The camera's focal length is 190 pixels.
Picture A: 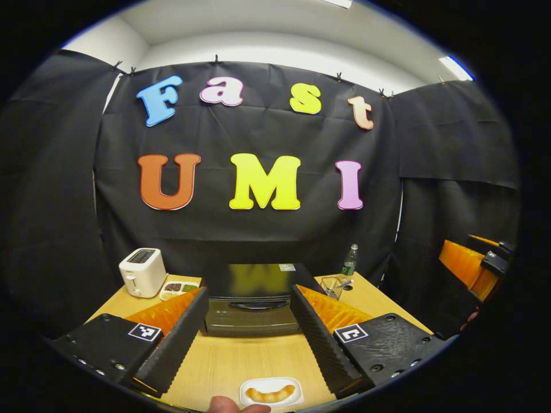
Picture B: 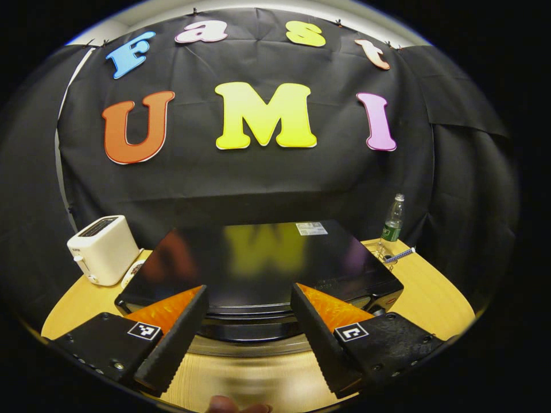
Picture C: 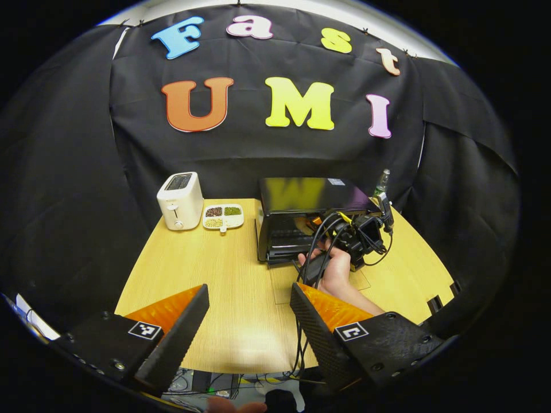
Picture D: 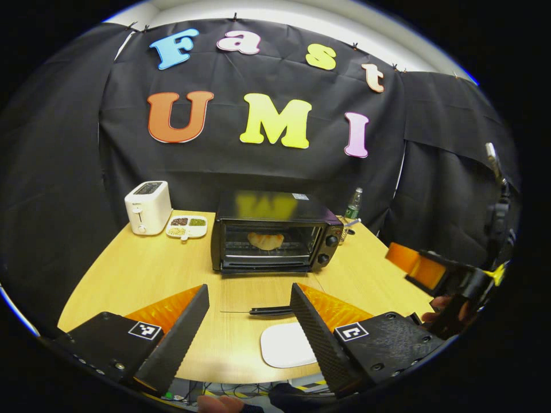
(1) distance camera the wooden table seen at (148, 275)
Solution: 35.4 centimeters
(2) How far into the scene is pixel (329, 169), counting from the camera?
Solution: 91.2 centimeters
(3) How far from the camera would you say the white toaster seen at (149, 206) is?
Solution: 47.1 centimeters
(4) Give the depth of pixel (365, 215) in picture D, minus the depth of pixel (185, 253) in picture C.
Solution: 56.6 centimeters
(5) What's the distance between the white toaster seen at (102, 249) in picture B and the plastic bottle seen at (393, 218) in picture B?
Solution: 76.2 centimeters
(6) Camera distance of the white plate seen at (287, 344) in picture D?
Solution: 25.4 centimeters
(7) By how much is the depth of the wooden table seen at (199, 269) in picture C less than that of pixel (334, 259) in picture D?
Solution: 12.4 centimeters
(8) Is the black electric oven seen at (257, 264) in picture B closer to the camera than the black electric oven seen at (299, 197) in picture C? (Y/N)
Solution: Y
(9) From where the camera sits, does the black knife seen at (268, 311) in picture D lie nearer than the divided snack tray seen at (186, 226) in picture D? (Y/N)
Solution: Y
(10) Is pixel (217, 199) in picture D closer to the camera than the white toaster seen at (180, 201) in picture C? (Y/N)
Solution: N
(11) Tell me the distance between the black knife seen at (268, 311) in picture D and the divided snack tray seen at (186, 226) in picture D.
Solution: 45.0 centimeters
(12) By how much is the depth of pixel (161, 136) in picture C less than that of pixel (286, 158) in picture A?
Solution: 21.8 centimeters
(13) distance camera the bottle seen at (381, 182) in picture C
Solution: 71.7 centimeters
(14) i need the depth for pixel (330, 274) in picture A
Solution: 91.2 centimeters
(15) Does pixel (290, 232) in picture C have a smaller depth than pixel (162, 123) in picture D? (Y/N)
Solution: Y
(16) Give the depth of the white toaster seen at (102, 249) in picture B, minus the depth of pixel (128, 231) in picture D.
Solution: -21.7 centimeters
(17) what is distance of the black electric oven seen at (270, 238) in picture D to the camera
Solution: 47.9 centimeters
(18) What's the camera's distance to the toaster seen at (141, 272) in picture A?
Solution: 43.4 centimeters
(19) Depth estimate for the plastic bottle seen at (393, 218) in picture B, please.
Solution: 44.2 centimeters
